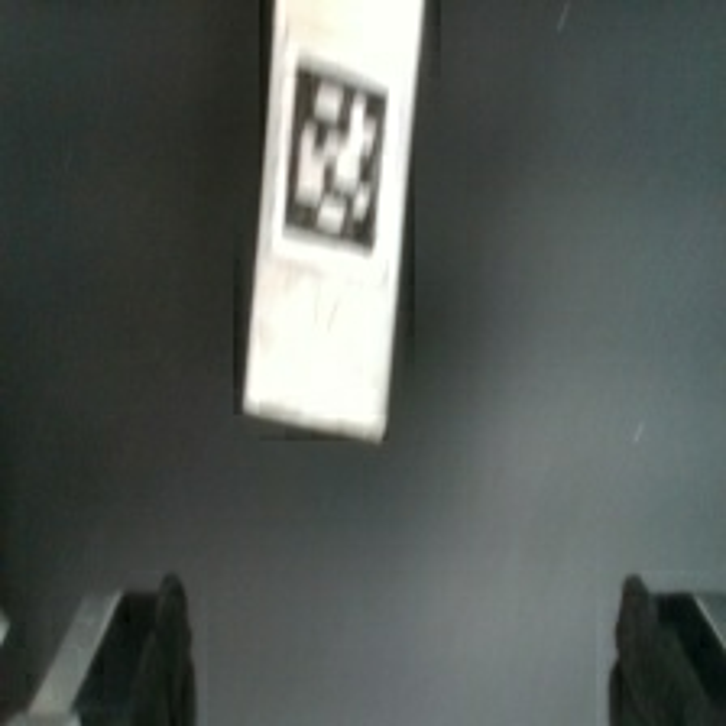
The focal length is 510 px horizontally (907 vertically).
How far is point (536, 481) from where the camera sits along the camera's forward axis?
150 millimetres

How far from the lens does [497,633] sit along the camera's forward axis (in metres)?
0.15

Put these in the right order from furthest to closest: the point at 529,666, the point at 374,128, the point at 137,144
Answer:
1. the point at 529,666
2. the point at 137,144
3. the point at 374,128

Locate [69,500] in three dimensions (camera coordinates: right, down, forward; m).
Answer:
(-0.077, 0.021, 0.133)

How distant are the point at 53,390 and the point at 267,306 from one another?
6.3cm

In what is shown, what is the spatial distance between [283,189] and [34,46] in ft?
0.23

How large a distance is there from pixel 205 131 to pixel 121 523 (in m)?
0.06

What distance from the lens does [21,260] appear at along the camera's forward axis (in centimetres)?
12.9

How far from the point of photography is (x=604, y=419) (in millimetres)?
151

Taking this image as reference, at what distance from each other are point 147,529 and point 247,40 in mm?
77

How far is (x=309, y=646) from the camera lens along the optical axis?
14.3cm

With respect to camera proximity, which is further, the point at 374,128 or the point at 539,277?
the point at 539,277

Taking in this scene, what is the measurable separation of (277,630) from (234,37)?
0.295ft

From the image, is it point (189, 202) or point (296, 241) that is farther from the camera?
point (189, 202)

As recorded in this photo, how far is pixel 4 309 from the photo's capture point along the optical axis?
0.13m

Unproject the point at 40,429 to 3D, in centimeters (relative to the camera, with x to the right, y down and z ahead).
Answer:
(-8.4, 1.0, 13.2)

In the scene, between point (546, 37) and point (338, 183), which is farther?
point (546, 37)

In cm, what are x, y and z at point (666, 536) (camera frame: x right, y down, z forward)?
(9.0, 3.1, 15.6)

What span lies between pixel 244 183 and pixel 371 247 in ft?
0.14

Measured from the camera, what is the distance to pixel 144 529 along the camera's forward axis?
0.14m

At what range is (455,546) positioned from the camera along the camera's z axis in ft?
0.48

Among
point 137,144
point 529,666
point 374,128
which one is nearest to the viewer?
point 374,128

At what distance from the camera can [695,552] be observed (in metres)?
0.16
